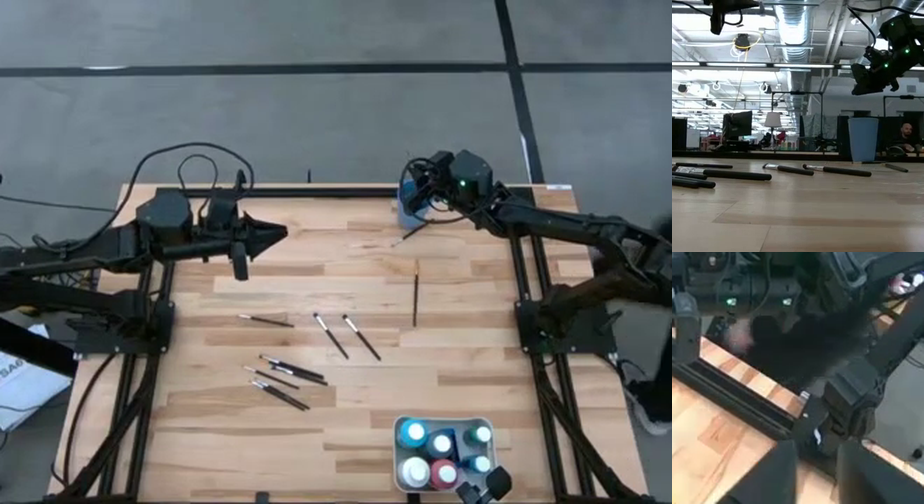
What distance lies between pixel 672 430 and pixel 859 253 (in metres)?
0.353

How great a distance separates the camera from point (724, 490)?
0.569m

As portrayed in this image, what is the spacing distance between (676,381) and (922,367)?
3.767 metres

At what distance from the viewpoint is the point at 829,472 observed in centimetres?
71.2

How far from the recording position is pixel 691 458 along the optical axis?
0.588 meters

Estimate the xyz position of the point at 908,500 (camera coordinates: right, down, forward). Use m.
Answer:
(0.019, 0.021, 0.073)

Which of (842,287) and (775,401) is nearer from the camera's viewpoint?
(842,287)

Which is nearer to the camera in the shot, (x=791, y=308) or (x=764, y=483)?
(x=764, y=483)

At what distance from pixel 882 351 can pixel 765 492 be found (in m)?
0.608

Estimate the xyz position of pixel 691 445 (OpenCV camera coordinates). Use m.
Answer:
(-0.153, 0.096, 0.608)

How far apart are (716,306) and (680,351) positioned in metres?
0.071

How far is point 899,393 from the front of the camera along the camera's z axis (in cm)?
344.0

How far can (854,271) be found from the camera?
470mm

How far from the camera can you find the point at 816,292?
45.5 cm

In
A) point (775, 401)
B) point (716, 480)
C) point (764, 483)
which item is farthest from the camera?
point (775, 401)

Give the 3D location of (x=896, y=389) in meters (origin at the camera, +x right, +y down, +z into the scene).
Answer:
(0.786, 0.091, 3.462)

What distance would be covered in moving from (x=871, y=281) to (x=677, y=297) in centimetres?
23.5

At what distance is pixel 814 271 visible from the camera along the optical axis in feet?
1.437

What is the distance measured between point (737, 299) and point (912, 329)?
315 millimetres

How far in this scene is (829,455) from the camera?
28.11 inches

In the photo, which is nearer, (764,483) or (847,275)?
(764,483)

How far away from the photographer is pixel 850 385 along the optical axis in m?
0.666

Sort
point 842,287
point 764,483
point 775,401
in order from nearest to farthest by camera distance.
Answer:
point 764,483
point 842,287
point 775,401
